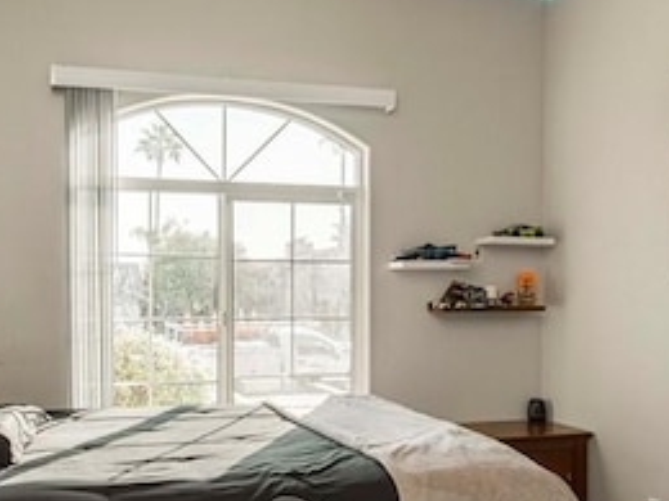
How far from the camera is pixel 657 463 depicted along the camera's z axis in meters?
3.66

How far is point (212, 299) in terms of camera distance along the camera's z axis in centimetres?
415

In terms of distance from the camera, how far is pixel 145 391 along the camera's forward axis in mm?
4002

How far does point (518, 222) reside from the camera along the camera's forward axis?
181 inches

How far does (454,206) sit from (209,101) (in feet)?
4.81

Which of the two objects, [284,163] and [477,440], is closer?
[477,440]

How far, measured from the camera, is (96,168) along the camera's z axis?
150 inches

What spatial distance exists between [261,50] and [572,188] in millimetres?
1836

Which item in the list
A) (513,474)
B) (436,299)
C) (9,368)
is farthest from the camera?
(436,299)

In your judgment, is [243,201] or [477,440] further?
[243,201]

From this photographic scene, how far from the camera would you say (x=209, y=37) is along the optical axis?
160 inches

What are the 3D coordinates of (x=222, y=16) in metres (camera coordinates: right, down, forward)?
(-0.58, -1.19, 4.09)

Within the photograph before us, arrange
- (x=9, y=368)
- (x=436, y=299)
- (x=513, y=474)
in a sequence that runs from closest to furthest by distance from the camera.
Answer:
(x=513, y=474) → (x=9, y=368) → (x=436, y=299)

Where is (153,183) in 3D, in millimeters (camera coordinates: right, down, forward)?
(-945, -339, 4048)

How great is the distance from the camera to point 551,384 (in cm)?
448

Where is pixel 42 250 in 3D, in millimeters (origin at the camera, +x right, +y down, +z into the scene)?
(-1432, 5, 3775)

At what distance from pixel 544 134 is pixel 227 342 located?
7.13 ft

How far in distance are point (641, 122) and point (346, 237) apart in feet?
5.21

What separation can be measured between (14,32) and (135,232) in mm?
1111

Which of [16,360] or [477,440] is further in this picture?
[16,360]

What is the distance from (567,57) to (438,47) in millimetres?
706

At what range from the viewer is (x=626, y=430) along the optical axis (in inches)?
153

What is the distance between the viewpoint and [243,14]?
412 centimetres
